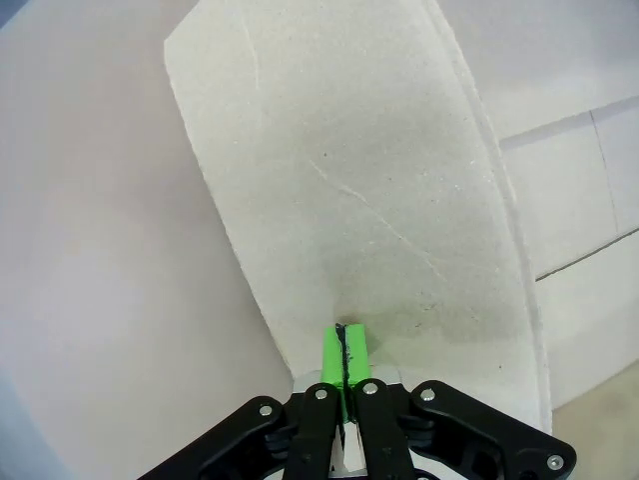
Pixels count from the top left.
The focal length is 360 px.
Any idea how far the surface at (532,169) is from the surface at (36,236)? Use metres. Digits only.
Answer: 0.377
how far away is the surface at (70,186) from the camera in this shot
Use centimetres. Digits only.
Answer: 22.7
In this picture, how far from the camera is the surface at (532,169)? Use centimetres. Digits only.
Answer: 19.7
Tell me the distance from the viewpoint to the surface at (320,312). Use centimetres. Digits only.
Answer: 16.5
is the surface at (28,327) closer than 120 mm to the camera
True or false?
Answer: False.
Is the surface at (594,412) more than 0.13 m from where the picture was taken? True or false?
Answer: True.
